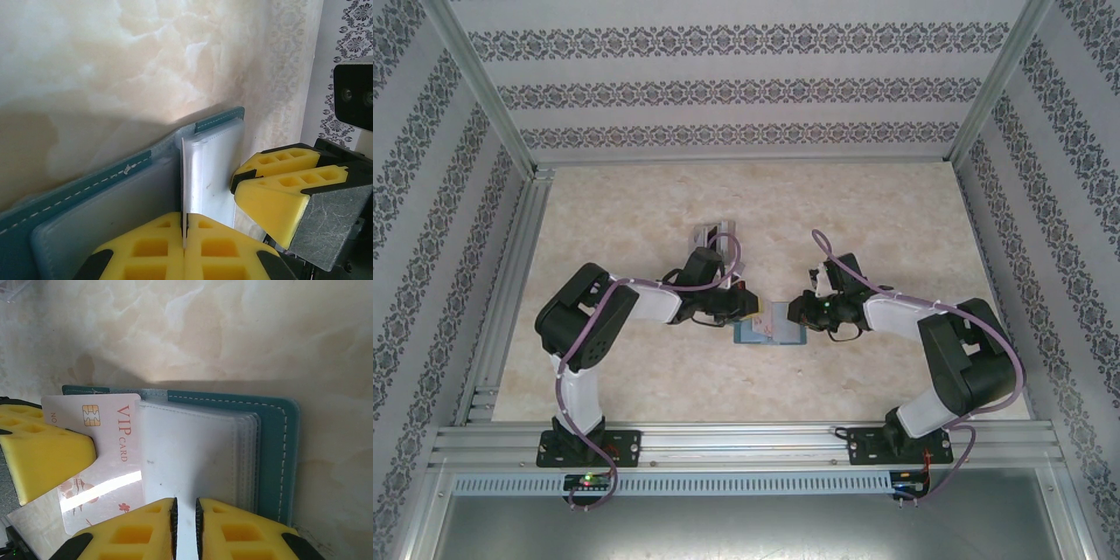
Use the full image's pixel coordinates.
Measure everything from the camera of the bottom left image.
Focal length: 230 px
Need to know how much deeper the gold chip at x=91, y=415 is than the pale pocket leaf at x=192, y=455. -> Approximately 2.9 cm
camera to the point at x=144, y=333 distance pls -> Approximately 11.5 cm
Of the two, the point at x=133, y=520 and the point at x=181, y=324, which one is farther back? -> The point at x=181, y=324
